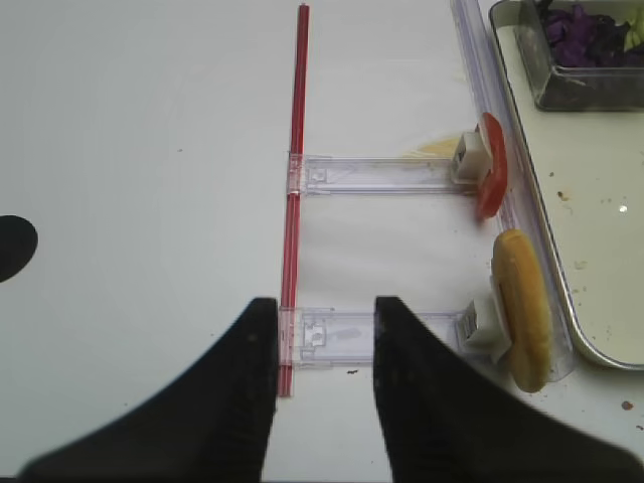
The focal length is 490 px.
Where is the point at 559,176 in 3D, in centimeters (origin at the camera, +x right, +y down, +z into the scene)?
(19.1, -3.3, 40.1)

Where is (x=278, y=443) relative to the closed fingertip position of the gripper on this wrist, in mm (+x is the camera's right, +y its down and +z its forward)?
(-28, 107, 176)

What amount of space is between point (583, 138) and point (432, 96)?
0.13 metres

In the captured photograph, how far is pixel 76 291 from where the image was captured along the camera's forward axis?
0.35 meters

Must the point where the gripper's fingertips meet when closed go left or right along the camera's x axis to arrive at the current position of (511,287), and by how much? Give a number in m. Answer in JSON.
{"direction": "right", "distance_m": 0.100}

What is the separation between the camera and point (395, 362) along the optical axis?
93 millimetres

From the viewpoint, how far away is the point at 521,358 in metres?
0.26

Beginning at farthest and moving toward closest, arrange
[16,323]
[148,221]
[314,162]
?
[314,162] > [148,221] > [16,323]

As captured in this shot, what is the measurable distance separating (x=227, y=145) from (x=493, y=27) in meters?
0.28

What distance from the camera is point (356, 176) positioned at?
0.41 m

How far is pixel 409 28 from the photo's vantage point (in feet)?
1.66

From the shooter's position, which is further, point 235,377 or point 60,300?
point 60,300

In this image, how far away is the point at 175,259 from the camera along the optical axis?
0.36 m

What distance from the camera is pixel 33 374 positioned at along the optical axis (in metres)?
0.32

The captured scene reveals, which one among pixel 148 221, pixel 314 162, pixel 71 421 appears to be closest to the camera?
pixel 71 421

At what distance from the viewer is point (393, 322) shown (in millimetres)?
101

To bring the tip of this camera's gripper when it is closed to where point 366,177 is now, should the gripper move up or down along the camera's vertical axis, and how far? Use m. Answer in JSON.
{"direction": "up", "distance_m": 0.061}

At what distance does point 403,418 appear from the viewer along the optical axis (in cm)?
8.8

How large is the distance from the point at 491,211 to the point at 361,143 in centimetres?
12.6

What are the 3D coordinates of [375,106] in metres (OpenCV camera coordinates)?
(0.048, -0.101, 0.448)

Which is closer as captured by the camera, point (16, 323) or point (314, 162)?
point (16, 323)

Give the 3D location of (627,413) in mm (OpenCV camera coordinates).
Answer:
(187, 120, 306)

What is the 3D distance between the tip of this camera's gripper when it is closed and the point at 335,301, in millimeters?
227

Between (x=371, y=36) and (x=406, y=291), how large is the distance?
280 millimetres

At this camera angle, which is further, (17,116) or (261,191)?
(17,116)

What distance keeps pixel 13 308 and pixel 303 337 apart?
0.667ft

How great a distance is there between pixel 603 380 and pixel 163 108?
15.91 inches
